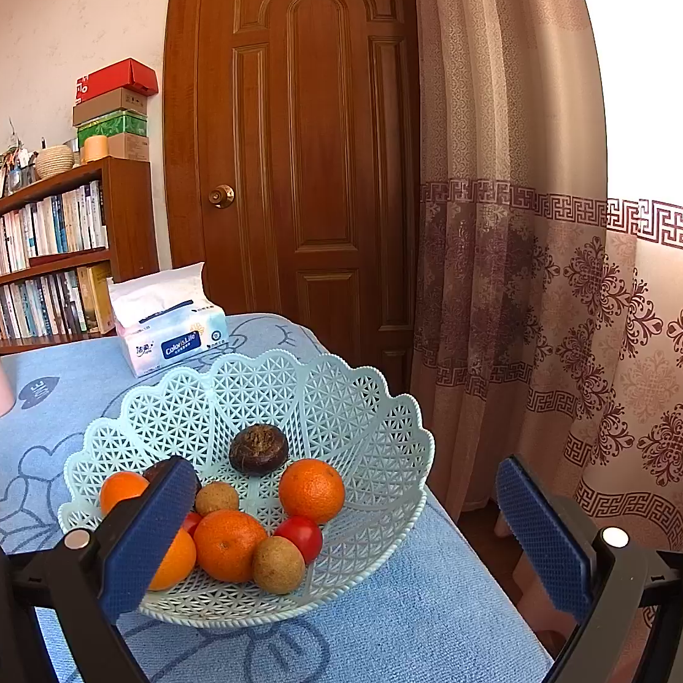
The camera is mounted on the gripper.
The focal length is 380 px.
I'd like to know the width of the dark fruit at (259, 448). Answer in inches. 1.6 inches
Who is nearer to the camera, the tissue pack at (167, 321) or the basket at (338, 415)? The basket
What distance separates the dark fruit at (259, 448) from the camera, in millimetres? 238 millimetres
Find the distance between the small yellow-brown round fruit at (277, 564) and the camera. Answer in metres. 0.147 metres
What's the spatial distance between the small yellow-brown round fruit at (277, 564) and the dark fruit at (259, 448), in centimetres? 10.0 centimetres
